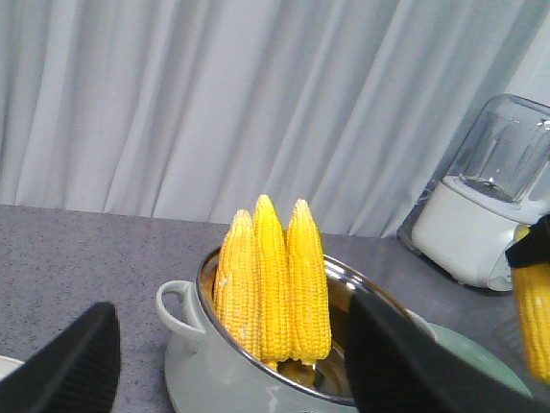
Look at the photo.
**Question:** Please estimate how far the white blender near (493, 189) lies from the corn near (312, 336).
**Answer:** 0.671 metres

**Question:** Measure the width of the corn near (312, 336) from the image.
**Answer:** 0.041 metres

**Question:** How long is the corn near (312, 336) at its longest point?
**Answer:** 0.184 metres

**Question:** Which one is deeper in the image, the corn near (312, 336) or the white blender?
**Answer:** the white blender

